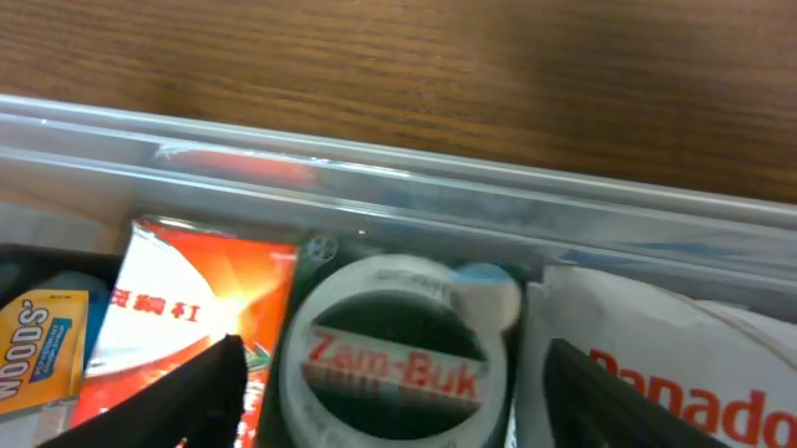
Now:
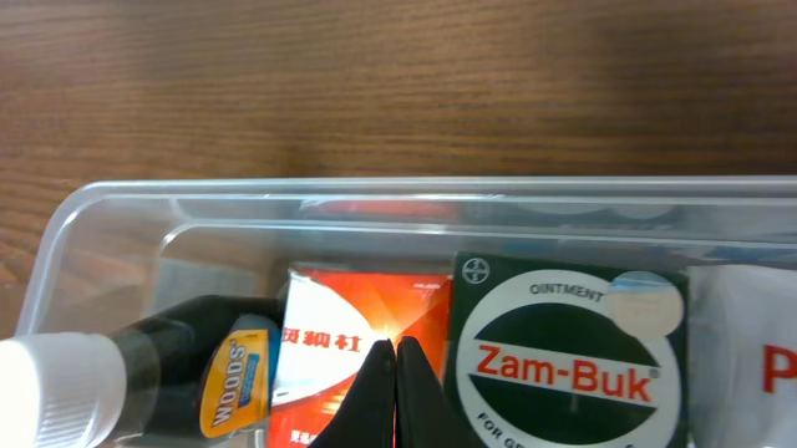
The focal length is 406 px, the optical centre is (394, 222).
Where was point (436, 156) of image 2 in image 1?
[327, 119]
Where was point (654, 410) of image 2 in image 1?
[479, 406]
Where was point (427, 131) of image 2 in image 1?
[322, 91]
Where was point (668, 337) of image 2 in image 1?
[502, 335]
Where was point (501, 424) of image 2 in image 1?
[325, 417]
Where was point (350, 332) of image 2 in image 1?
[190, 300]
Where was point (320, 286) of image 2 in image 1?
[165, 246]
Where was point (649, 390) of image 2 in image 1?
[477, 386]
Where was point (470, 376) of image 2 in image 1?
[300, 364]
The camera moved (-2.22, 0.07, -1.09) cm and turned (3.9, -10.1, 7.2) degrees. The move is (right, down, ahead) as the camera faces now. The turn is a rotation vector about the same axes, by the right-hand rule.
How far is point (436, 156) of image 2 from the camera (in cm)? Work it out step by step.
In image 1: (327, 119)
Lens distortion: small
Without the rotation = (327, 119) rotated by (-3.9, 10.1, -7.2) degrees = (389, 154)
Parallax in x = 389 - 436 = -47 px
Pixels from centre = 389 - 394 = -5 px
Depth = (focal length * move right - pixels from centre * move ahead) / parallax = (406 * (-2.22) - (-5) * (-1.09)) / (-47) = (-901.32 - 5.45) / (-47) = -906.77 / (-47) = 19.3 cm
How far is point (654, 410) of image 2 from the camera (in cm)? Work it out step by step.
In image 1: (479, 406)
Lens distortion: small
Without the rotation = (479, 406) rotated by (-3.9, 10.1, -7.2) degrees = (589, 435)
Parallax in x = 589 - 654 = -65 px
Pixels from centre = 589 - 394 = 195 px
Depth = (focal length * move right - pixels from centre * move ahead) / parallax = (406 * (-2.22) - 195 * (-1.09)) / (-65) = (-901.32 - (-212.55)) / (-65) = -688.77 / (-65) = 10.6 cm
